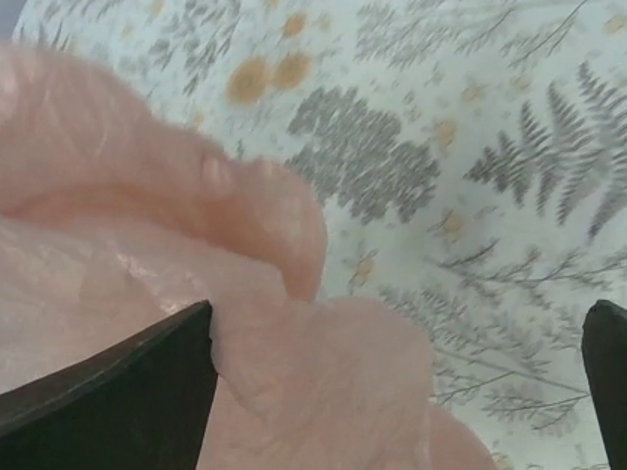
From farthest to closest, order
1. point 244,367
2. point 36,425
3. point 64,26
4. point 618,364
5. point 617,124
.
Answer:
point 64,26 > point 617,124 > point 244,367 > point 618,364 > point 36,425

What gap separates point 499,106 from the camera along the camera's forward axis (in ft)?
1.17

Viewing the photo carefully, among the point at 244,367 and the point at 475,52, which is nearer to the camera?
the point at 244,367

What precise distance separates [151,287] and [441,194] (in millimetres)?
223

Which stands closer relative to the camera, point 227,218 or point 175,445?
point 175,445

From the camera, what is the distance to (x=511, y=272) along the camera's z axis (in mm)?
328

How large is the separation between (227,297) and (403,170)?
0.776 ft

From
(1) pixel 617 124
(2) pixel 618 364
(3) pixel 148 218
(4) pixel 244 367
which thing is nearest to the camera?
(2) pixel 618 364

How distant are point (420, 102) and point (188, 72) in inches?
8.71

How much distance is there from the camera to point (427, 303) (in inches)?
13.89

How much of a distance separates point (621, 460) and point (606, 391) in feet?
0.05

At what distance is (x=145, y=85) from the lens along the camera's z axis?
56.3cm

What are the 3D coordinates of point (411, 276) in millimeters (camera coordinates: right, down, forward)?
(56, 24, 363)

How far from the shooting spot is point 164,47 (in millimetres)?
561

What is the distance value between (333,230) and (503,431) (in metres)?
0.16

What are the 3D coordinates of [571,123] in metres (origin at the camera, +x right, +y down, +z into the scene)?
(0.137, -0.060, 0.330)

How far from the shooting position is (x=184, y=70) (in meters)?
0.54

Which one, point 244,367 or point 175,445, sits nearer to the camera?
point 175,445

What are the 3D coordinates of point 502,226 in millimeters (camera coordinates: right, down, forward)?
(102, -5, 338)

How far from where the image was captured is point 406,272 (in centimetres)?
36.6

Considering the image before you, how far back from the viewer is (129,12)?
608mm

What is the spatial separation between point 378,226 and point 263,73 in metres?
0.17

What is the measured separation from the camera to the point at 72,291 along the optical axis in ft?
0.60
